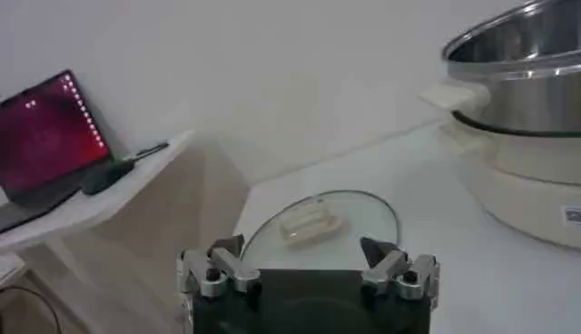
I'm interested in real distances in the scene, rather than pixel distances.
As the crow flies, the spot at pixel [249, 211] to the spot at pixel [177, 166] is 29.0 cm.
Along the camera's viewing axis, the spot at pixel [83, 103] is 79.4 cm out.
The spot at pixel [172, 300] lies at roughly 112.4 cm from the camera.
The spot at pixel [249, 211] is at a depth of 72.3 cm.
The spot at pixel [199, 43] appears at a camera distance of 70.8 cm.
